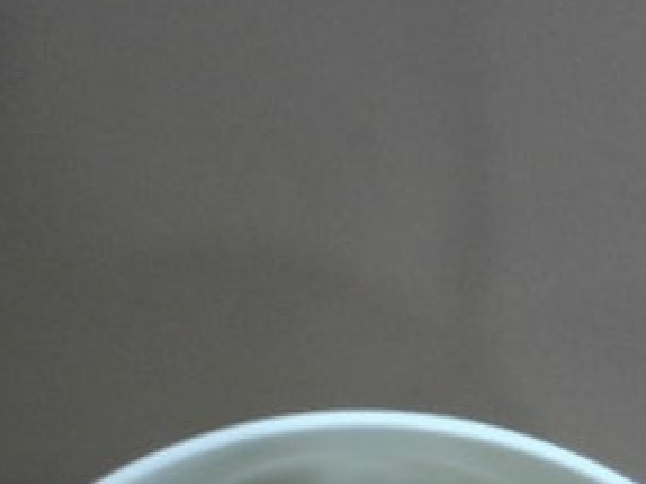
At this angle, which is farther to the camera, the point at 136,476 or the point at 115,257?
the point at 115,257

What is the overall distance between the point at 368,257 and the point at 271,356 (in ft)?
0.072

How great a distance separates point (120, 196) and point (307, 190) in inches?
1.17

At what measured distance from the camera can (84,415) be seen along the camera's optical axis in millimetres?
166

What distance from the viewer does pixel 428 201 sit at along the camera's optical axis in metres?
0.167

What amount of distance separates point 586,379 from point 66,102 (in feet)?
0.308

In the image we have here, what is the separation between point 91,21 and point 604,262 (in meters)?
0.090

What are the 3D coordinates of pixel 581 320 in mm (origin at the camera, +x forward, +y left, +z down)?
(165, -41, 13)

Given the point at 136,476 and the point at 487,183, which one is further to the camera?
the point at 487,183

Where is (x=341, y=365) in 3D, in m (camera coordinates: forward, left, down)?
(0.165, -0.003, 0.020)

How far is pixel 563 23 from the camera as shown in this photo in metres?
0.169

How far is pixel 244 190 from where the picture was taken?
168 mm

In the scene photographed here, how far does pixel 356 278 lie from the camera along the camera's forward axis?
0.166 m

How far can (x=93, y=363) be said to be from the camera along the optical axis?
0.166 metres

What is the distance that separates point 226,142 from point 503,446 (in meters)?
0.073

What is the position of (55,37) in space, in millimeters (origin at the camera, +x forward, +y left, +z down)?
(170, 43, -33)

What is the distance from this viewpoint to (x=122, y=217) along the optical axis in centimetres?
16.8

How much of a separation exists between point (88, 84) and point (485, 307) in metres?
0.072

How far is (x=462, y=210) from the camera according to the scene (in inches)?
6.57

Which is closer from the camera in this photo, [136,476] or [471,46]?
[136,476]

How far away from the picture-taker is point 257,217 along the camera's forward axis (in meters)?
0.167
